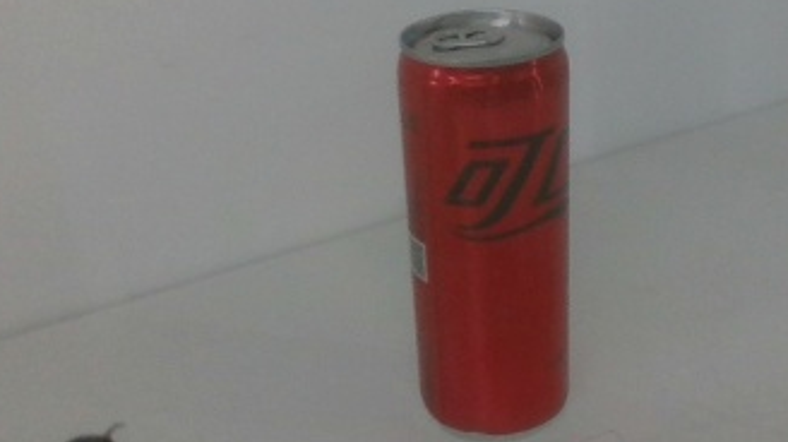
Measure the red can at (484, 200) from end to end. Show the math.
Real span ~ 14.8 cm
Endpoints: (484, 10), (484, 433)
Span in pixels = 433 - 10 = 423 px
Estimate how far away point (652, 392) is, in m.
0.418
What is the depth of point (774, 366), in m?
0.428
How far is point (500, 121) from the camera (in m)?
0.331
